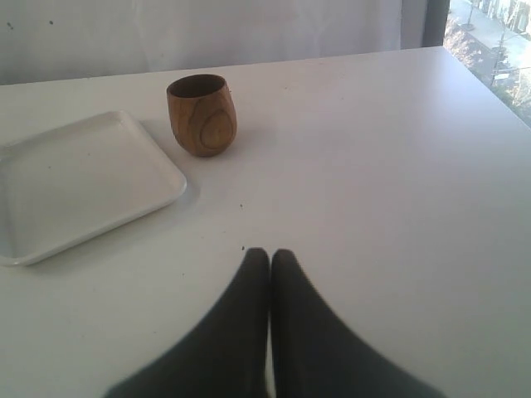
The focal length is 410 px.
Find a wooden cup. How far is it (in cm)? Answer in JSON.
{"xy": [201, 114], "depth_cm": 46.7}
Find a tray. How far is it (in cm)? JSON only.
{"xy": [50, 240], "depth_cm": 39.5}
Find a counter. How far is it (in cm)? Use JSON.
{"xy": [398, 166], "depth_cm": 44.2}
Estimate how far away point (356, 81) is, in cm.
64.2
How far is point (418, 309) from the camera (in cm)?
29.4
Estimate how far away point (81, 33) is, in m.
0.771
